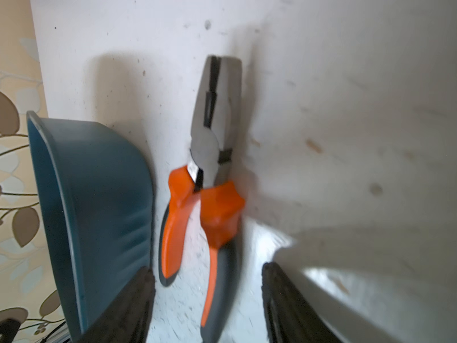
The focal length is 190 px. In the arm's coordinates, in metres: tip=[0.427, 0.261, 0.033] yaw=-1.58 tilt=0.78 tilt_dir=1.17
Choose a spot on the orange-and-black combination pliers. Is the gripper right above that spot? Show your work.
Orange-and-black combination pliers: at (197, 181)
Going straight down, the gripper lands at: (214, 270)
Error right in the image ≈ -0.013 m
Error up in the image ≈ 0.042 m
Image right, in the arm's axes = (cos(yaw), sin(yaw)) = (cos(-1.58), sin(-1.58)) = (-0.009, -1.000)
Image up, in the arm's axes = (-sin(yaw), cos(yaw)) = (1.000, -0.009)
Move = error right · image right + error up · image up = -0.013 · (-0.009, -1.000) + 0.042 · (1.000, -0.009) = (0.042, 0.013) m
Target = tip + move = (0.427, 0.261) + (0.042, 0.013) = (0.469, 0.274) m
Distance to move = √(0.042² + 0.013²) = 0.044 m
Lined up (within 0.02 m)? 0.044 ≥ 0.02, so no
